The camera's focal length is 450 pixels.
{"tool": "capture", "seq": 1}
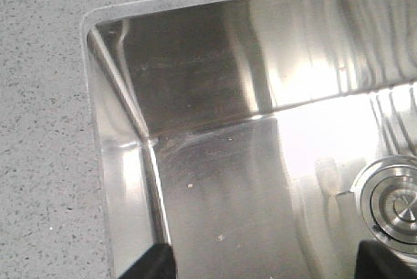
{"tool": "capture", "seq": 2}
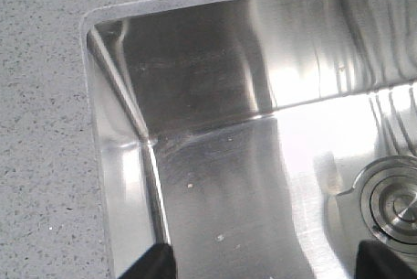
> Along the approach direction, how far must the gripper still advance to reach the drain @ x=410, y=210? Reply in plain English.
Along the gripper's pointing direction, the drain @ x=410, y=210 lies ahead of the fingertips by 36.3 cm.
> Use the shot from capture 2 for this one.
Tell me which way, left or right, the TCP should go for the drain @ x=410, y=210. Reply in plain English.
The drain @ x=410, y=210 lies to the gripper's right.
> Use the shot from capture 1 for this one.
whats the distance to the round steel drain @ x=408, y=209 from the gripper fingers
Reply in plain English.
Distance from the fingertips to the round steel drain @ x=408, y=209: 43.8 cm.
